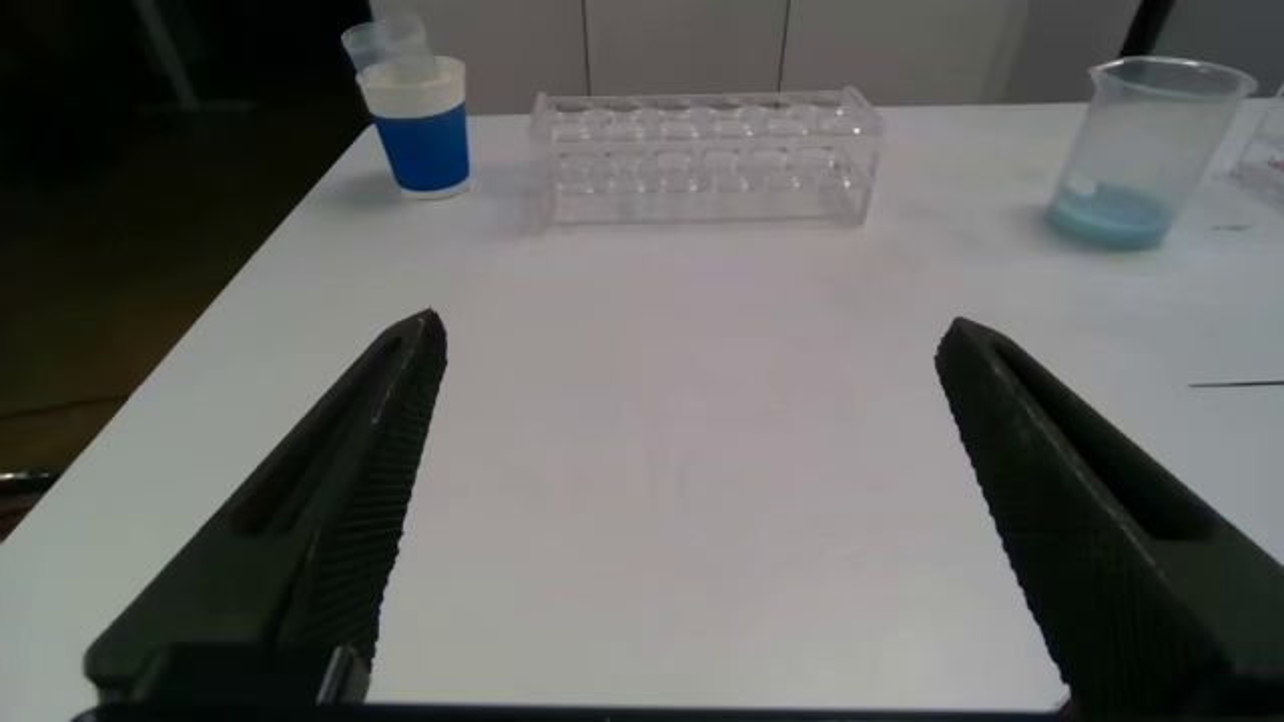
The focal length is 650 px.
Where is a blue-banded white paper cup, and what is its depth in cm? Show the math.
Pixel: (416, 109)
Opposite edges: (411, 80), (416, 196)
Size in pixels = sqrt((416 - 411)^2 + (196 - 80)^2) = 116 px
Real size ≈ 8.7 cm
Distance = focal length * real size / size in pixels = 650 * 8.7 / 116 = 48.7 cm
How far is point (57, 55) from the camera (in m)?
2.50
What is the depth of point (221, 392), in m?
0.34
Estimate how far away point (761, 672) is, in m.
0.22
